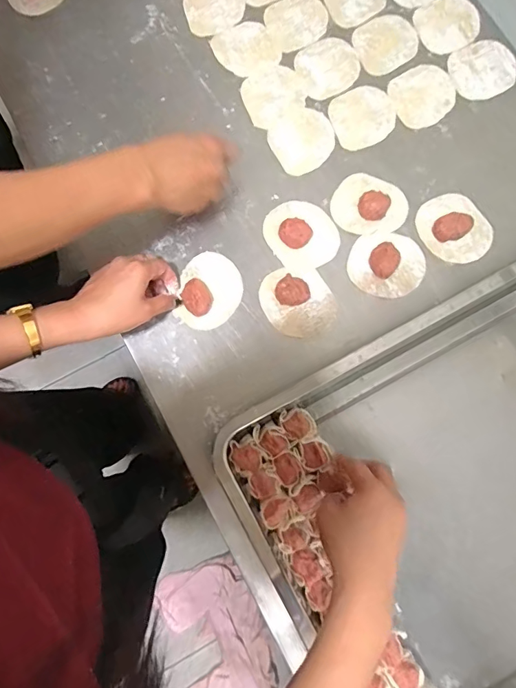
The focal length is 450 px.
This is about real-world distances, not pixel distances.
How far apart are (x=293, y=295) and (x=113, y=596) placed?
82.0 cm

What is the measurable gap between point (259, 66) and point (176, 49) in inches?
4.20

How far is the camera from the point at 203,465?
0.489 metres

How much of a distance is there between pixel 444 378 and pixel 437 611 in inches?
9.10

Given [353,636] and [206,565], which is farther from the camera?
[206,565]

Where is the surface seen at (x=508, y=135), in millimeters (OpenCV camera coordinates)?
(296, -253, 575)

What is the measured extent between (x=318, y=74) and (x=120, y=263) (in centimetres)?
35.2

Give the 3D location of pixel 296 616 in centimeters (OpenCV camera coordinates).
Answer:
(3.1, 24.3, 42.7)

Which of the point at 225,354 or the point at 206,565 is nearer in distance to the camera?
the point at 225,354

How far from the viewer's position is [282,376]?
51.1 cm

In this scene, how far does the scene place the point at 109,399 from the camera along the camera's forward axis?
1117 mm

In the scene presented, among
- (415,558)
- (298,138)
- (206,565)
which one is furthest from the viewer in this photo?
(206,565)

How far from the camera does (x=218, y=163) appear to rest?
1.430 feet

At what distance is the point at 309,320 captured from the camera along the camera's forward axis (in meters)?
0.518

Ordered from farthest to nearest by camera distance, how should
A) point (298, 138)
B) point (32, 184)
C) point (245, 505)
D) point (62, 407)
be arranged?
point (62, 407)
point (298, 138)
point (245, 505)
point (32, 184)

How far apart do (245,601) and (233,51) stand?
1.180 metres

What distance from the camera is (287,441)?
466 mm

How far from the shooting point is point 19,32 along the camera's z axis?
1.730ft

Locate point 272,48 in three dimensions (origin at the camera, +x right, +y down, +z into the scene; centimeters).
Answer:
(1.5, -37.2, 55.7)

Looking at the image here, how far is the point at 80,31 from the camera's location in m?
0.536

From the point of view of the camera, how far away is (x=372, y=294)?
53.1cm

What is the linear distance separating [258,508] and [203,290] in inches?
9.07

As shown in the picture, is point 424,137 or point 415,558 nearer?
point 415,558
